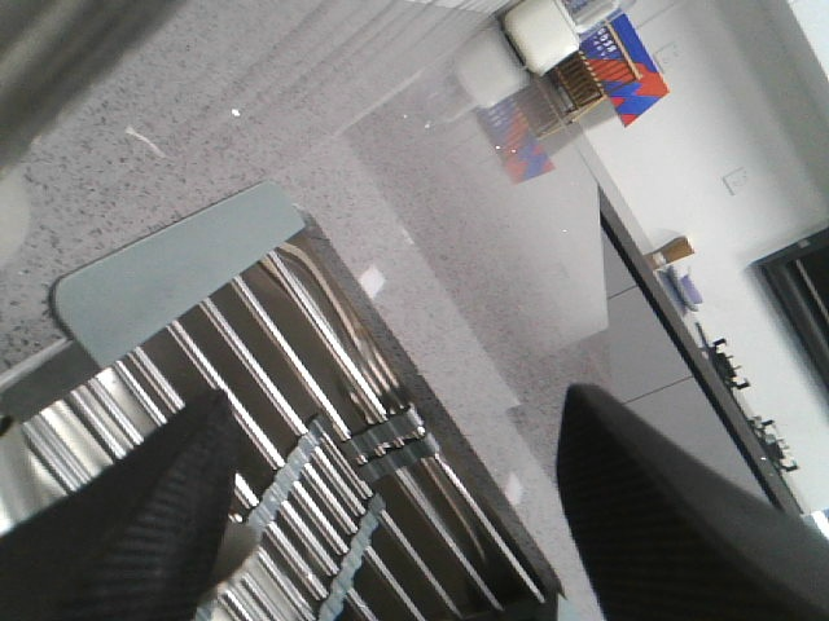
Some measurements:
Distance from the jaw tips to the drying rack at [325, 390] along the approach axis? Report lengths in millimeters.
Approx. 265 millimeters.
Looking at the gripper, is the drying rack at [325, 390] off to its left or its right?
The drying rack at [325, 390]? left.
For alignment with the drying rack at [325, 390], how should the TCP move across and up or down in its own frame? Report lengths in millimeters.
Shift 47 millimeters to the left and 150 millimeters down.
